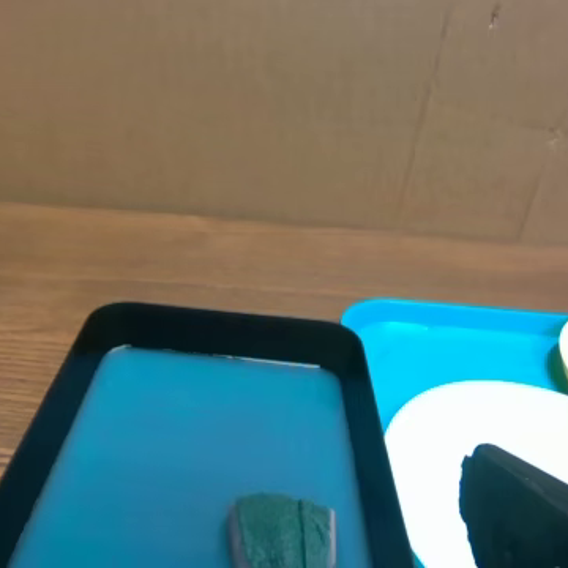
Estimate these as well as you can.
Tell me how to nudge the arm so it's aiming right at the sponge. 3.1cm to the right / 12.9cm down
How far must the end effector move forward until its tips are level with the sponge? Around 9.0cm
